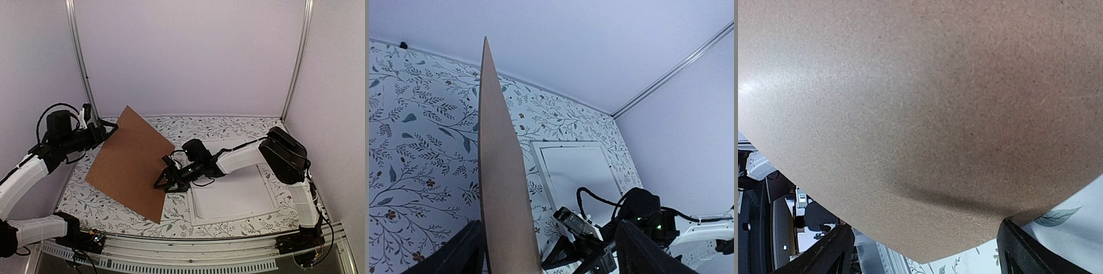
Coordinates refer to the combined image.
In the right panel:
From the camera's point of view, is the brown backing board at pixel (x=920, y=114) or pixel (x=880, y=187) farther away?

pixel (x=880, y=187)

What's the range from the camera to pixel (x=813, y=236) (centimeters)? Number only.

199.1

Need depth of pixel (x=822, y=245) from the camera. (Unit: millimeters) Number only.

68

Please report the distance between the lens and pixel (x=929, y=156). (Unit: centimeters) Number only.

8.5

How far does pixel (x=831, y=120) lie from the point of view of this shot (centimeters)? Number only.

9.1

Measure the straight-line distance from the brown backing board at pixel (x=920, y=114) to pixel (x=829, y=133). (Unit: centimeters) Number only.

5.7

